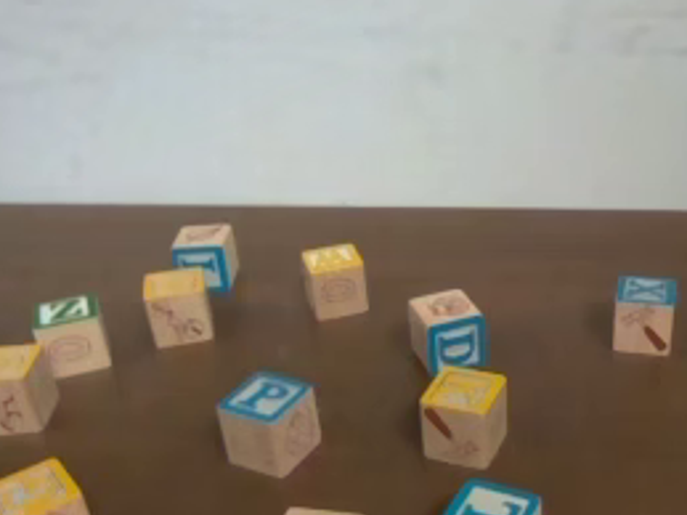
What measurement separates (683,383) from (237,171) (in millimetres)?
372

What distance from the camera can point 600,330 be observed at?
46.0 centimetres

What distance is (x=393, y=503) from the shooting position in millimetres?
357

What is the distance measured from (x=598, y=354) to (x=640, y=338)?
24 millimetres

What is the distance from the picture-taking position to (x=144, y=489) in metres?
0.387

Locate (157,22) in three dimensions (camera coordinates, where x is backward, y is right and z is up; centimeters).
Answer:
(-62.4, -11.9, 15.6)

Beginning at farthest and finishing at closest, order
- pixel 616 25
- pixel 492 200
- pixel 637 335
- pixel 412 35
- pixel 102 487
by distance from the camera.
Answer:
1. pixel 492 200
2. pixel 412 35
3. pixel 616 25
4. pixel 637 335
5. pixel 102 487

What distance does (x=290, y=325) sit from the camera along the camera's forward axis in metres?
0.503

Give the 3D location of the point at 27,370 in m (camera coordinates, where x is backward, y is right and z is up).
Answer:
(-0.428, -0.140, -0.052)

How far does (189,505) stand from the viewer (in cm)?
37.4

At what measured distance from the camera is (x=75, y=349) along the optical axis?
18.58 inches

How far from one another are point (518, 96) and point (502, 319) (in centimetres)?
18.2

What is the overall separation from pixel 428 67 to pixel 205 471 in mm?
321

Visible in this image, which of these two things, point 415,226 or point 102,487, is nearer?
point 102,487

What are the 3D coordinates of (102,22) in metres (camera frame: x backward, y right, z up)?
(-0.632, -0.156, 0.156)

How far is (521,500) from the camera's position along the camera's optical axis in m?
0.303

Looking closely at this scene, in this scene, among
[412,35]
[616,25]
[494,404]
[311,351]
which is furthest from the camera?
[412,35]

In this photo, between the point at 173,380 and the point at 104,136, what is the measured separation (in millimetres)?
268

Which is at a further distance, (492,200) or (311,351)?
(492,200)

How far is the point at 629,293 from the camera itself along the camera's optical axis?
43.4 centimetres

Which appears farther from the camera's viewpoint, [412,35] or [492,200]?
[492,200]

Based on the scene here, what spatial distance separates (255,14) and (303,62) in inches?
1.66

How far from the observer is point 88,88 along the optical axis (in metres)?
0.657
